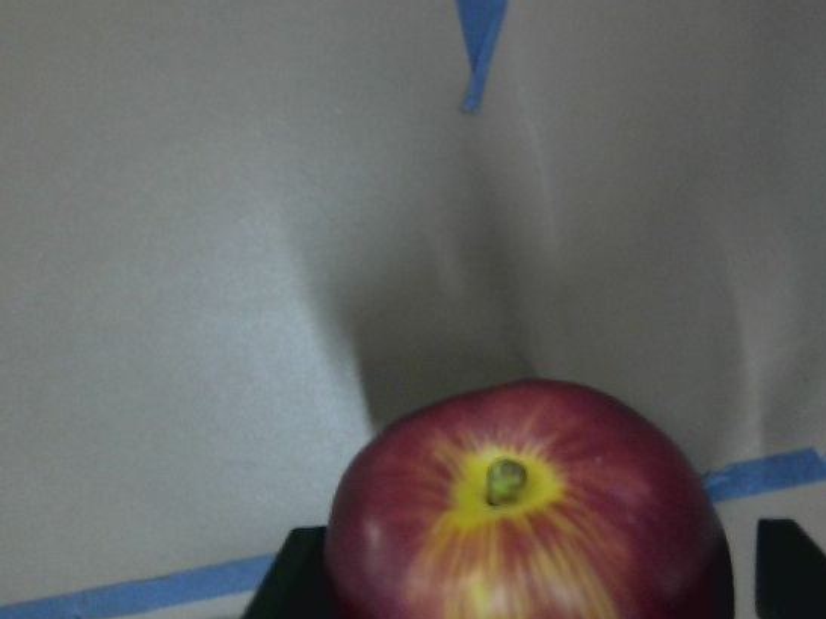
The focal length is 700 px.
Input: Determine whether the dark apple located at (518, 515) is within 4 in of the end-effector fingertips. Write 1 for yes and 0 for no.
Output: 1
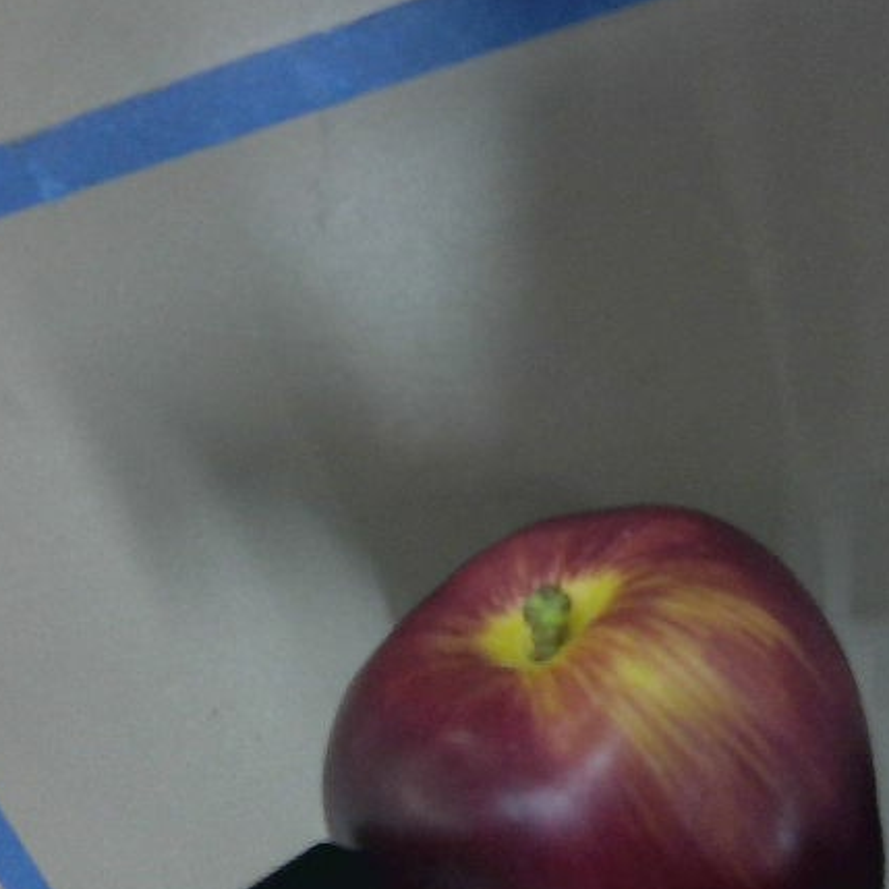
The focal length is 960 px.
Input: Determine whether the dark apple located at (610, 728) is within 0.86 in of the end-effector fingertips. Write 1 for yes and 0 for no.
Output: 0
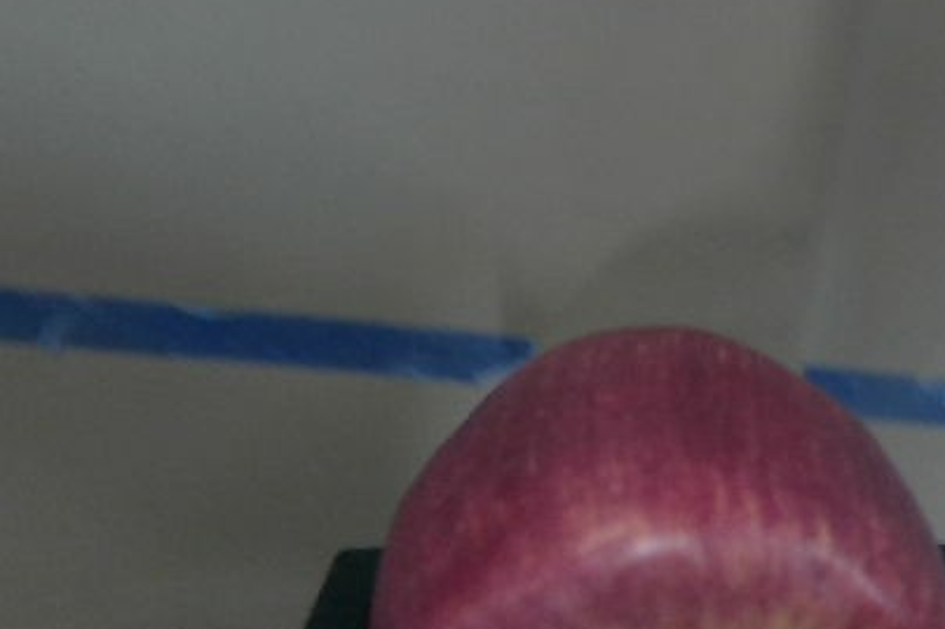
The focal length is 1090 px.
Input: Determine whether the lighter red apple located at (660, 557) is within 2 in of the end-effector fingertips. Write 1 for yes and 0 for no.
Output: 1
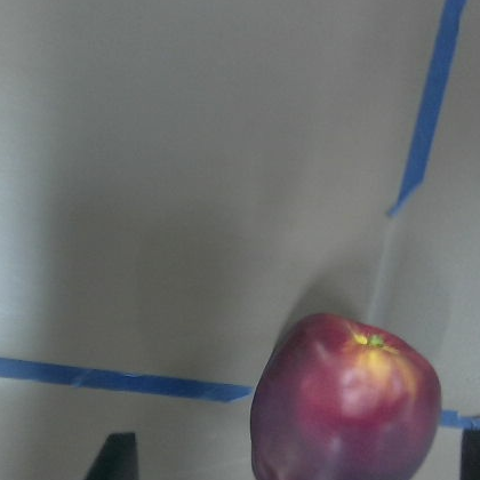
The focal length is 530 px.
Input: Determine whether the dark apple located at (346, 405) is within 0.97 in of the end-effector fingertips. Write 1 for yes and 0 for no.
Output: 0
